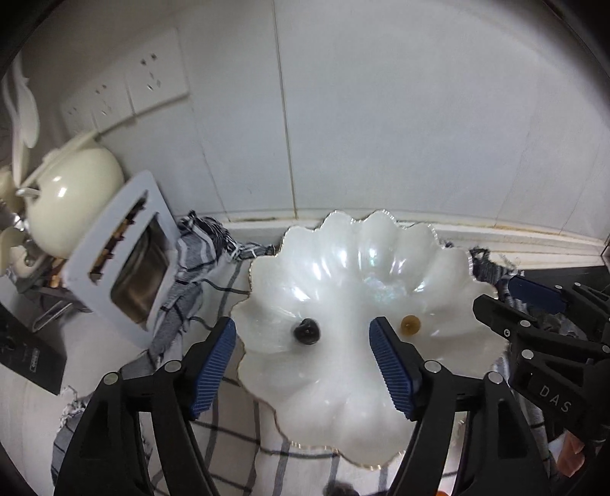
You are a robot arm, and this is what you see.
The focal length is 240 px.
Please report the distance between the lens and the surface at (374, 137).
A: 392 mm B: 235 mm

B

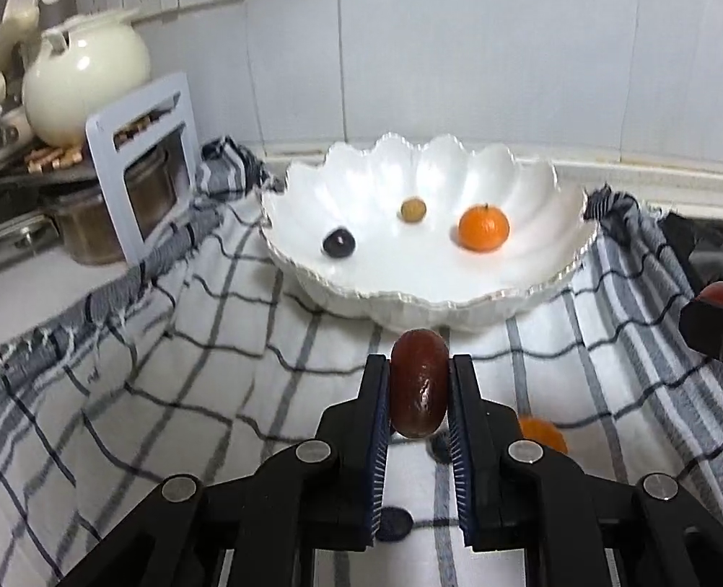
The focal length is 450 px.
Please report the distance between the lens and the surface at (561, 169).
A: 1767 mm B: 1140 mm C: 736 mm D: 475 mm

D

